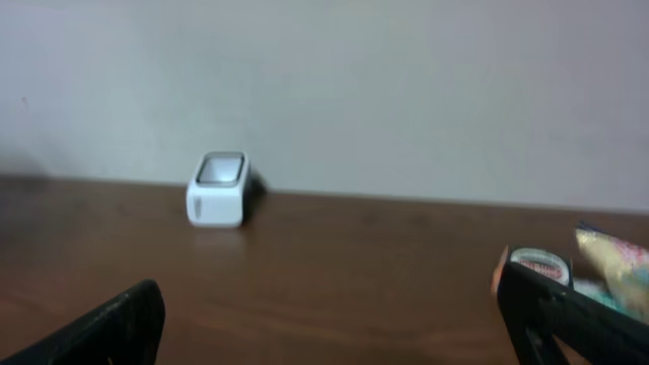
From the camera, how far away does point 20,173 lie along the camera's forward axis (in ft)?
2.337

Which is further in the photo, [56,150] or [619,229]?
[56,150]

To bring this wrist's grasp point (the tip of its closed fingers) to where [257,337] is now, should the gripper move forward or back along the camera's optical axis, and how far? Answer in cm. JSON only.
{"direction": "forward", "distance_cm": 23.3}

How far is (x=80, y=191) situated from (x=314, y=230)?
1.569ft

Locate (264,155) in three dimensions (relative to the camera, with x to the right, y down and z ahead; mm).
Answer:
(-109, -48, 625)

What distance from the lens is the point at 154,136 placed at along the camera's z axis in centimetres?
64.0

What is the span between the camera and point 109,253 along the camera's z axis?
45.1cm

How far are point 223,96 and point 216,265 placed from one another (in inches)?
12.18

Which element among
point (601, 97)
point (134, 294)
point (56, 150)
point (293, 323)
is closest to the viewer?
point (134, 294)

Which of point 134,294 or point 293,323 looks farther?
point 293,323

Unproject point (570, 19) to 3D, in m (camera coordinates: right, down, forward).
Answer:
(0.370, -0.240, 0.484)

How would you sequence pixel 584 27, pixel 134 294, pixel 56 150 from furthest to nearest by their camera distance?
pixel 56 150 > pixel 584 27 > pixel 134 294

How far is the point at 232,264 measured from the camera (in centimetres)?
43.6

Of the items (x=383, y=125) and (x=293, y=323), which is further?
(x=383, y=125)

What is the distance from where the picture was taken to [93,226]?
20.24 inches

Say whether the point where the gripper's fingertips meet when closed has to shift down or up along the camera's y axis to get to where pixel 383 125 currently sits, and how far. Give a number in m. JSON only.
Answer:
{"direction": "up", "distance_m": 0.132}

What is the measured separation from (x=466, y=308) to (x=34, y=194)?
2.495 ft

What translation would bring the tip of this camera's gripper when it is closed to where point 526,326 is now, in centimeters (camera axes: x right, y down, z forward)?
(5.1, 0.1, -1.5)

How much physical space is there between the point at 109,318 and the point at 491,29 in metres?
0.588

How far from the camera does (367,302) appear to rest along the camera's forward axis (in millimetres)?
375

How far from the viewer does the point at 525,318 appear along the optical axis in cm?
7.9

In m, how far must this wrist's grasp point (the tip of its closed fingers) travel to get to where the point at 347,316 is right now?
0.285

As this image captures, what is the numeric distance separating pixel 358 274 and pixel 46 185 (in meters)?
0.659

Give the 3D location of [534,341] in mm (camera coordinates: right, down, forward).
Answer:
(52, 39, 80)

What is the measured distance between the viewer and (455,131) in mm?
564

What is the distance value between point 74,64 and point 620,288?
2.858 feet

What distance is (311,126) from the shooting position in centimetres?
59.1
